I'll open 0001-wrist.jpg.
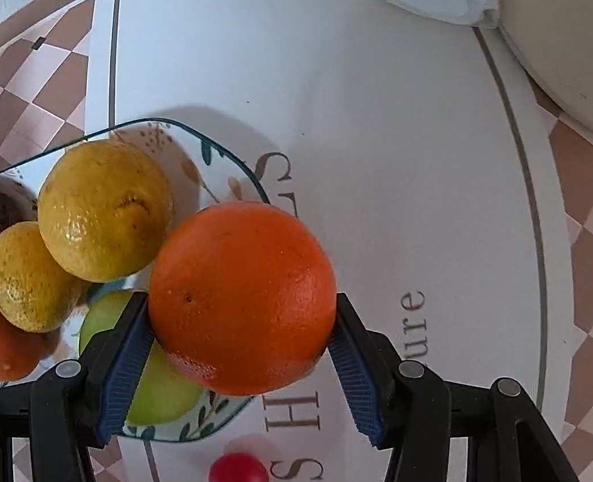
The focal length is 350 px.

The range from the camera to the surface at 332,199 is 6.6 inches.
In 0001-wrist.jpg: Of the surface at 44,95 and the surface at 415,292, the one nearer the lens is the surface at 415,292.
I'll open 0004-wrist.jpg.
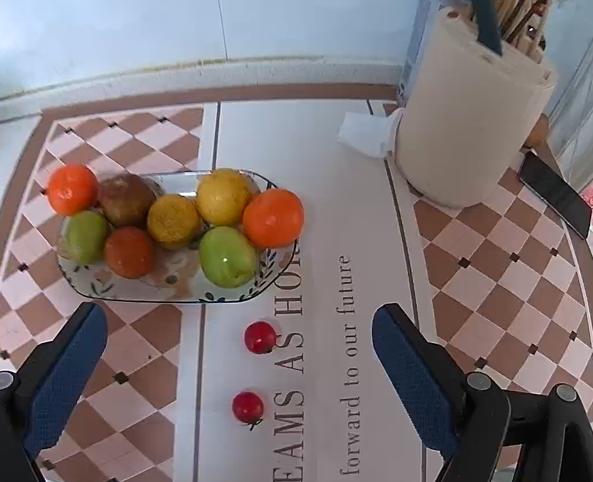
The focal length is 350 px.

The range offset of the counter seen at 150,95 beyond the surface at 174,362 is 6.4 inches.
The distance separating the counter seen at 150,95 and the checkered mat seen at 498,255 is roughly 22.1 inches.
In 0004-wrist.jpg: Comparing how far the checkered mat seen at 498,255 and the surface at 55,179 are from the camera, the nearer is the surface at 55,179.
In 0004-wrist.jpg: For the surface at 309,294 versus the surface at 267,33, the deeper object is the surface at 267,33.
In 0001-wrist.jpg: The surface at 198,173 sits 6.2 inches from the camera.
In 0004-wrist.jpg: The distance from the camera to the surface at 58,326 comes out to 13.1 inches.
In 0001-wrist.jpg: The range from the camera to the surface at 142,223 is 4.9 inches.
